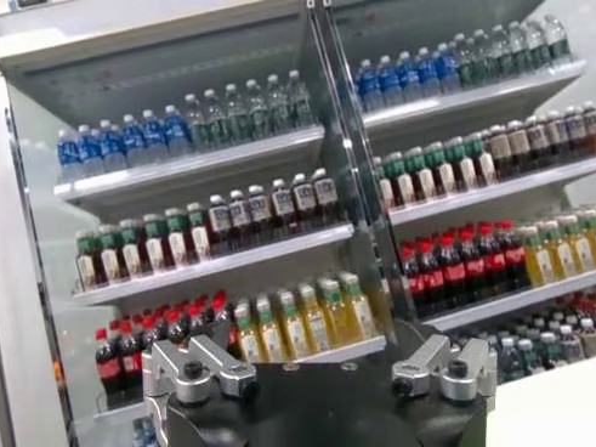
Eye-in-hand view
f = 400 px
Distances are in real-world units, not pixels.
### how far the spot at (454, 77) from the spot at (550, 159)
approximately 0.45 metres

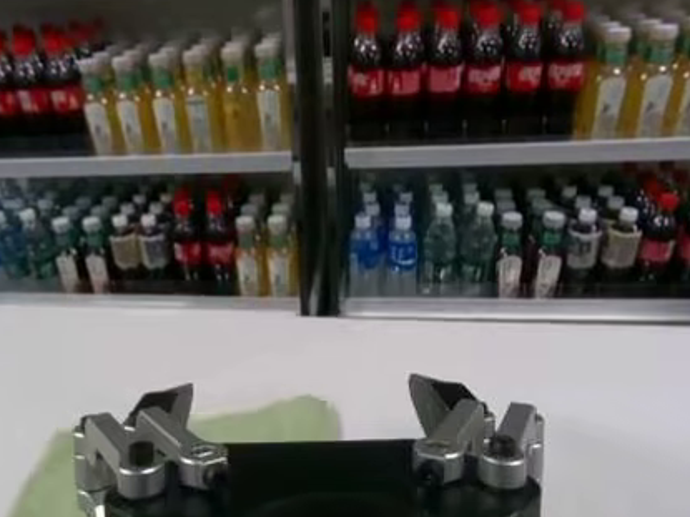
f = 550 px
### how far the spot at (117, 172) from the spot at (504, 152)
approximately 0.78 metres

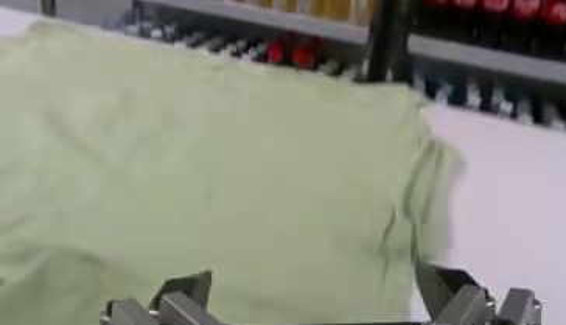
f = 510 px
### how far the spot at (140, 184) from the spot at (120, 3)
approximately 1.52 metres

